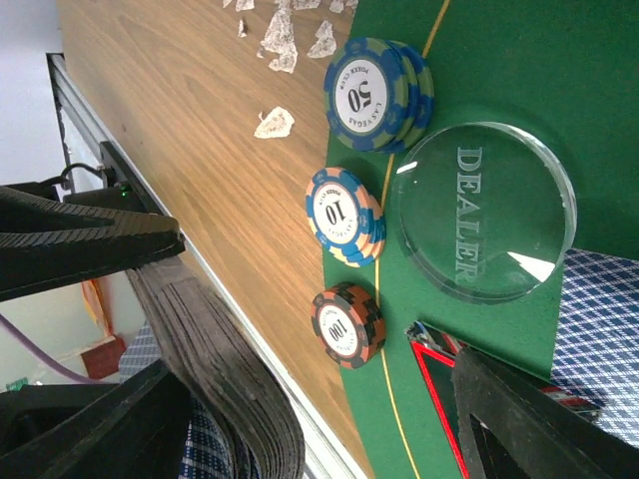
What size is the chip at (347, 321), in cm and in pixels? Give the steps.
Physical span ~ 3.7 cm
Edge pixels: (328, 289), (370, 358)
Span in pixels = sqrt((370 - 328)**2 + (358 - 289)**2) = 81 px
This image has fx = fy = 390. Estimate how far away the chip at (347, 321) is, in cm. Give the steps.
Distance from the camera = focal length * physical span / span in pixels = 390 * 3.7 / 81 = 17.8 cm
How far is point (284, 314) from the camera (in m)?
0.254
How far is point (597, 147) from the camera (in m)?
0.102
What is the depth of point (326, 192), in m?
0.171
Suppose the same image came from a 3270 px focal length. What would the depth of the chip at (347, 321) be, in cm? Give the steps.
Distance from the camera = focal length * physical span / span in pixels = 3270 * 3.7 / 81 = 149.4 cm
